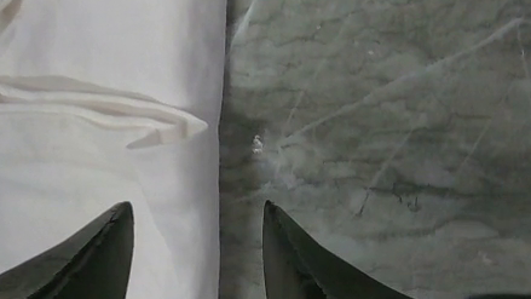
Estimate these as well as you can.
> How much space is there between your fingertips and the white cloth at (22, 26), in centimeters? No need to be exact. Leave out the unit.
12
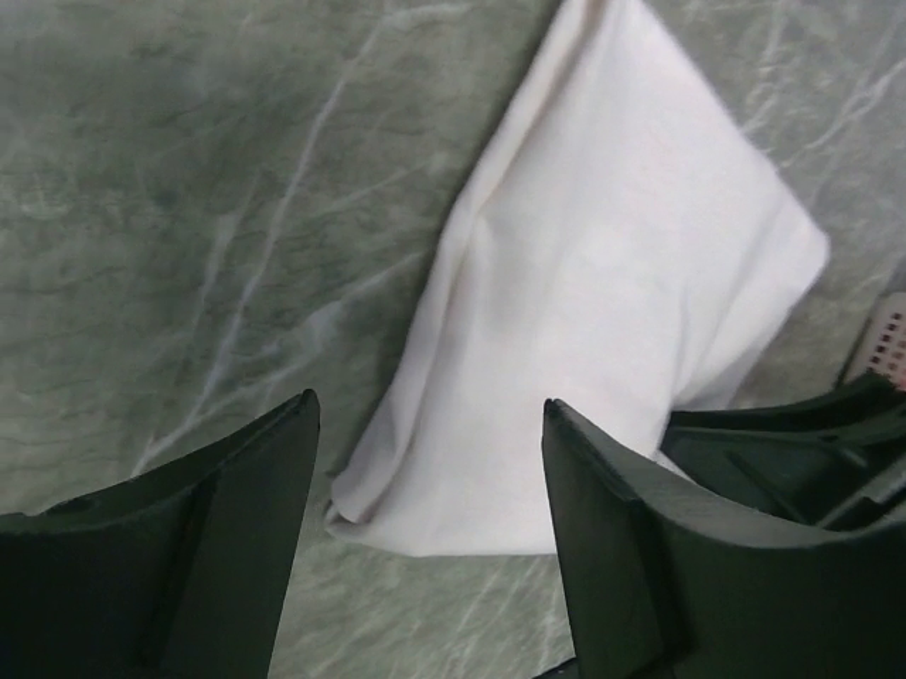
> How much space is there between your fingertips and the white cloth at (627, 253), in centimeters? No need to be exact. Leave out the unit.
13
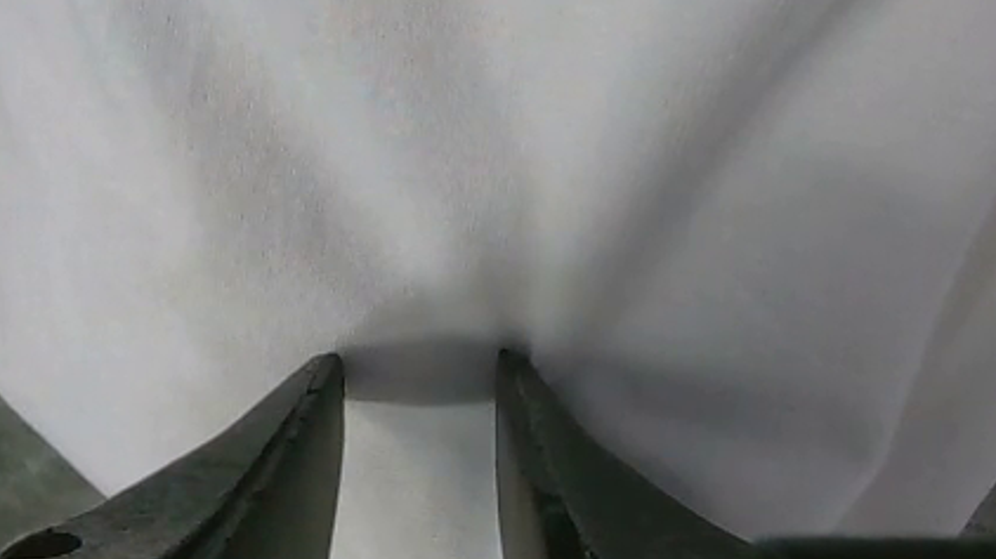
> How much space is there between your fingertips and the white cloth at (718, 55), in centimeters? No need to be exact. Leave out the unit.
7
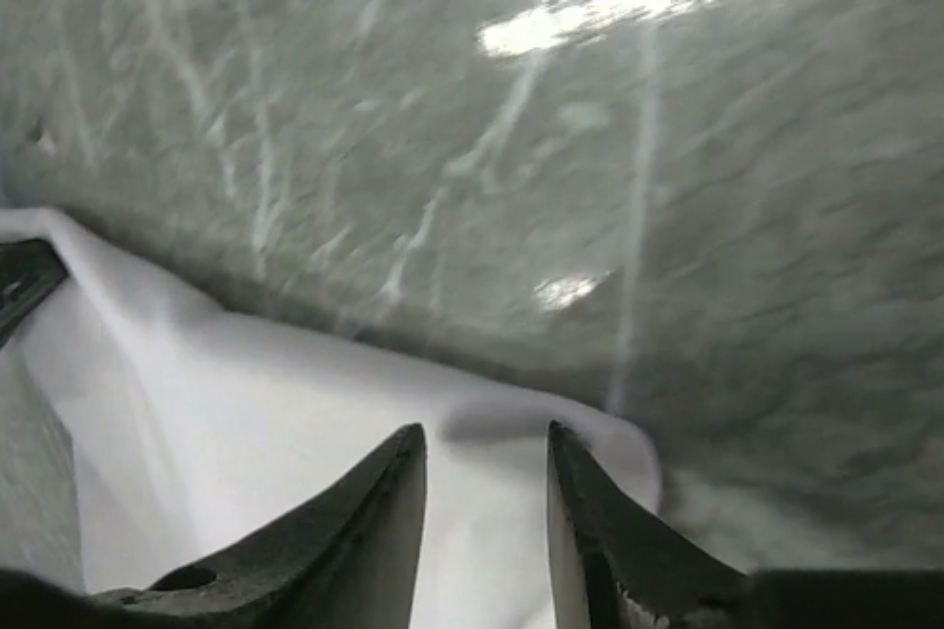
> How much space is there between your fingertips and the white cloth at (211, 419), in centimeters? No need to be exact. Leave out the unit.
11
